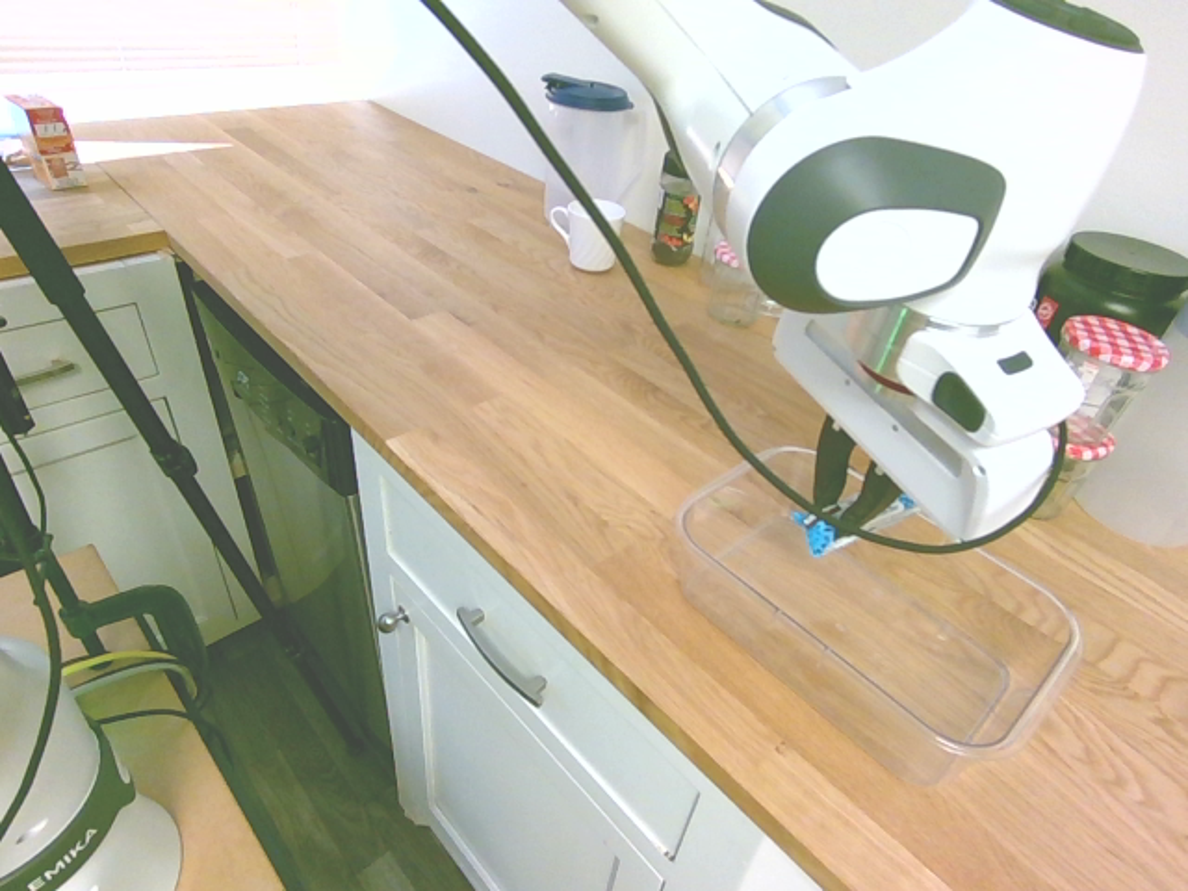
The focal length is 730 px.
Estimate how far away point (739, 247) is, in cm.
34.4
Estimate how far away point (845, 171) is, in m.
0.290
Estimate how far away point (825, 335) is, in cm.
48.0
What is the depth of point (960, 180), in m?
0.294
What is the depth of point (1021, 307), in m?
0.366
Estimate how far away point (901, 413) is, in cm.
43.9
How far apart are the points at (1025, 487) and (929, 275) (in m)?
0.145
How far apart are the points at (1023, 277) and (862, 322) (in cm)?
8.1
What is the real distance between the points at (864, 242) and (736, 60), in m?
0.127
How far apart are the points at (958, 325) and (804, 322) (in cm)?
13.3
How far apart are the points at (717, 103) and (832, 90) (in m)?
0.064
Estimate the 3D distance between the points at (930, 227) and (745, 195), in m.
0.079
